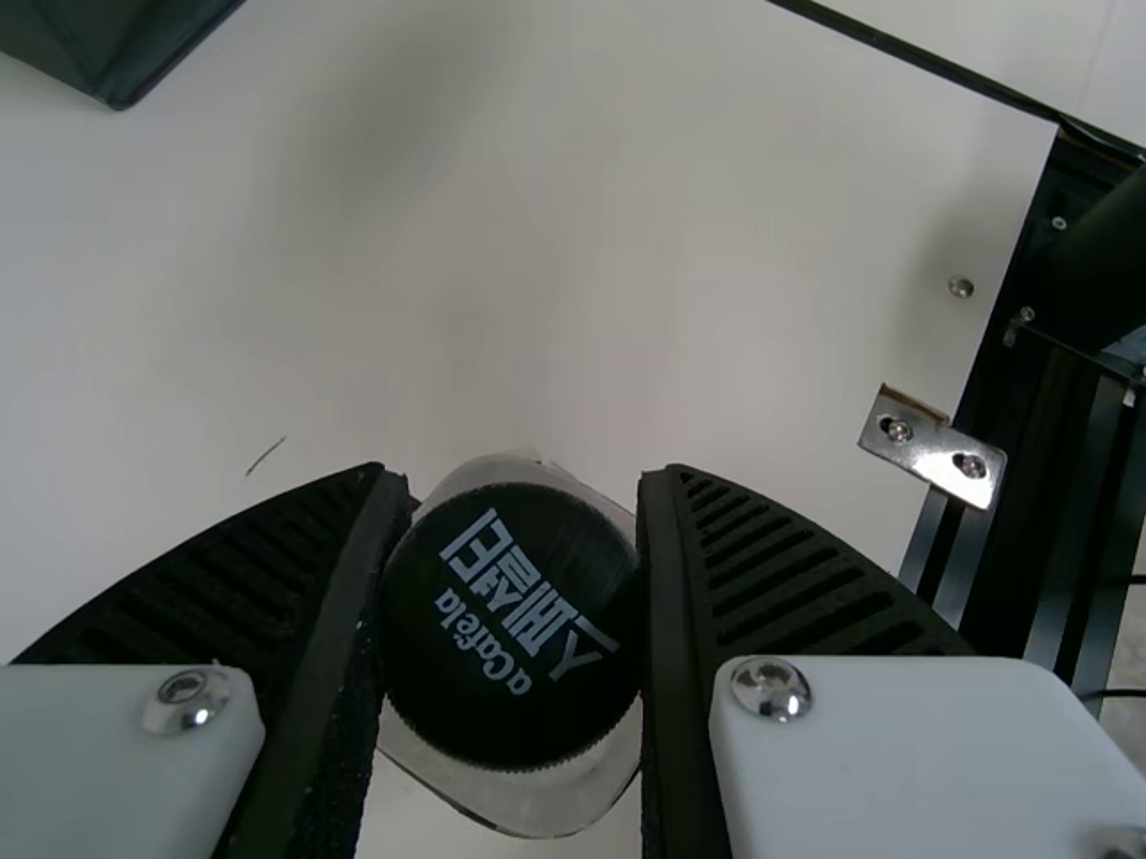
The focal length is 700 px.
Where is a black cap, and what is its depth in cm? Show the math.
Location: (511, 639)
Edge pixels: (511, 484), (511, 768)
Apparent size = 768 - 484 = 284 px
Real size ≈ 3.9 cm
Distance from the camera = focal length · real size / apparent size = 700 · 3.9 / 284 = 9.6 cm
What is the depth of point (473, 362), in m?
0.340
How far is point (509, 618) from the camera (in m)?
0.096
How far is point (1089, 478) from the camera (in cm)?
34.8
